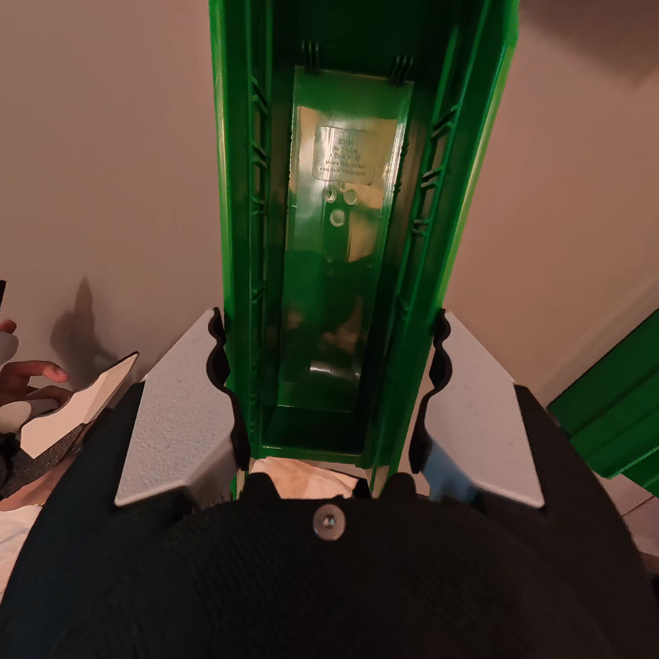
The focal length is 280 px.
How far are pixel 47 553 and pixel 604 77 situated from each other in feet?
1.276

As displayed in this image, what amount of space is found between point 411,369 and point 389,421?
40 mm

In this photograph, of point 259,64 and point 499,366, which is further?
point 259,64

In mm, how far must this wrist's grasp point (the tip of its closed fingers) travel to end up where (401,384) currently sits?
61

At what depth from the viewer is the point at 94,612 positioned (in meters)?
0.040

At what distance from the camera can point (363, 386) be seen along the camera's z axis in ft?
0.726

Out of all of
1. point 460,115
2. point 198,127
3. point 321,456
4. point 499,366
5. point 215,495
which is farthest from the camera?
point 198,127

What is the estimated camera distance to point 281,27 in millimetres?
143

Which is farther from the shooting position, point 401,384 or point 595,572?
point 401,384

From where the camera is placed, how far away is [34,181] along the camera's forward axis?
0.836 ft

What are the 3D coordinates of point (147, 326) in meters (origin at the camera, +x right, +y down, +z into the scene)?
(-0.212, -0.003, 0.322)

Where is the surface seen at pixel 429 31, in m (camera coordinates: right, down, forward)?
(0.051, -0.151, 0.140)

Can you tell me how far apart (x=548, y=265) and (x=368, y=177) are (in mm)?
221

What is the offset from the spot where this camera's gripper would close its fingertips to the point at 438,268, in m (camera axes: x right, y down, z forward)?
(0.051, -0.014, -0.025)

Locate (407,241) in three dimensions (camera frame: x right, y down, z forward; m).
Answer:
(0.045, -0.051, 0.159)

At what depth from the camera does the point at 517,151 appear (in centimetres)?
23.7

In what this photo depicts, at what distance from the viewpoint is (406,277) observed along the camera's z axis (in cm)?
16.0

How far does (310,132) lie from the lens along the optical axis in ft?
0.581

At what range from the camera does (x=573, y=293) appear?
0.293 metres

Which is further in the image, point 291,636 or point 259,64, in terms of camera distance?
point 259,64

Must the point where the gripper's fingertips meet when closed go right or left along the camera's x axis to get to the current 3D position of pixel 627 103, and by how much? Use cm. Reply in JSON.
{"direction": "right", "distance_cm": 23.8}

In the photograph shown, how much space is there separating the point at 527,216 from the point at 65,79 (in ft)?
1.347

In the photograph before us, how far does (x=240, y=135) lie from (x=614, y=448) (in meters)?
0.414

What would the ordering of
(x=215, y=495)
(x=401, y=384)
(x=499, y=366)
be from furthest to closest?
(x=401, y=384), (x=499, y=366), (x=215, y=495)

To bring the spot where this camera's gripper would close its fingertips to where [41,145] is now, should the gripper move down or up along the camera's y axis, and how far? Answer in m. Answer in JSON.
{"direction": "up", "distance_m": 0.147}

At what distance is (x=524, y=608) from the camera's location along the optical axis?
4.1cm

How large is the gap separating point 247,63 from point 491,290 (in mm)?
282
